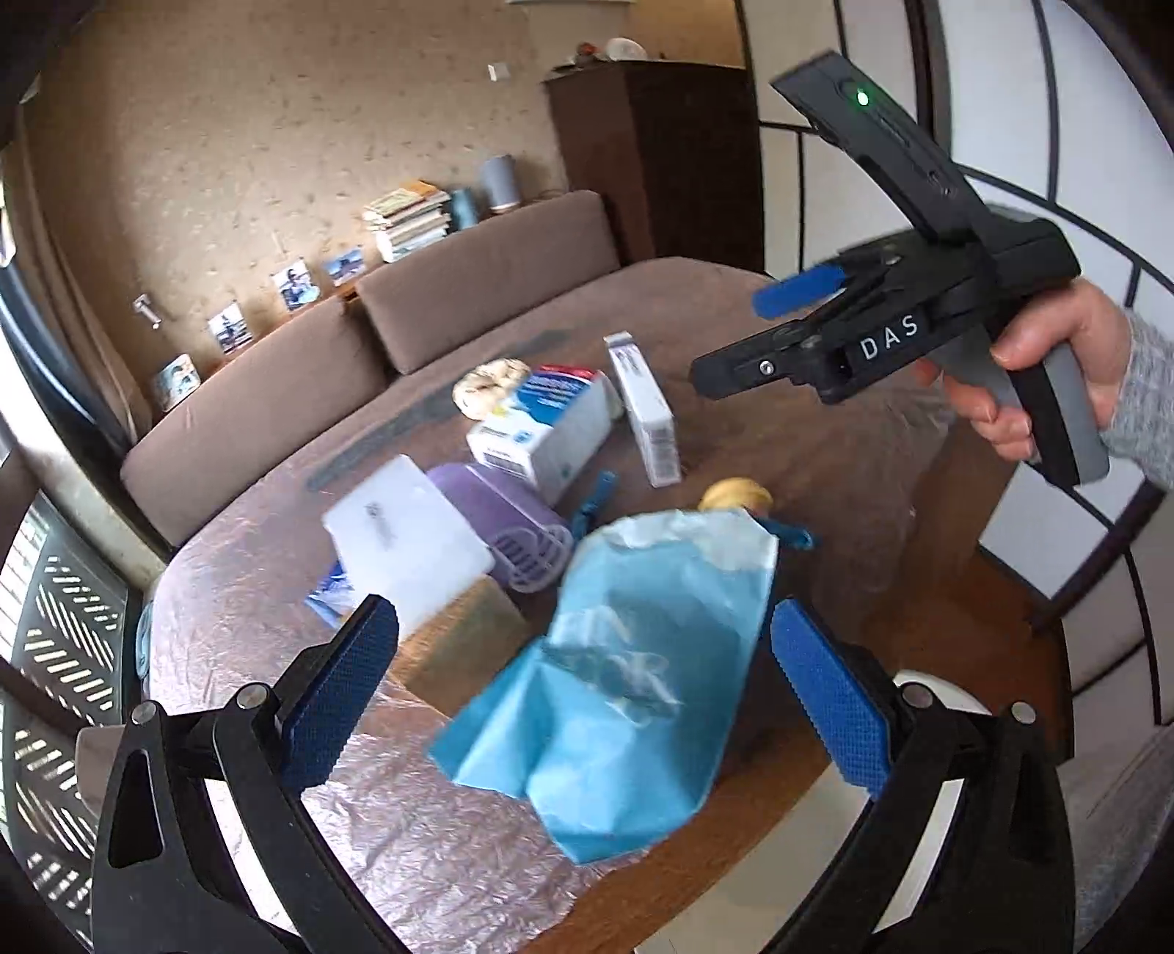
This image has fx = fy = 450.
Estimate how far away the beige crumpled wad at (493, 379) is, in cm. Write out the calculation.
Real span: about 5.7 cm
Edges: (460, 410), (515, 359)
Span in pixels = sqrt((515 - 460)^2 + (410 - 359)^2) = 75 px
Depth = focal length * real span / span in pixels = 450 * 5.7 / 75 = 34.2 cm
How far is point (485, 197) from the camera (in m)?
1.50
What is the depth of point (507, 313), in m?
1.46
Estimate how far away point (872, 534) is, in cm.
19.8
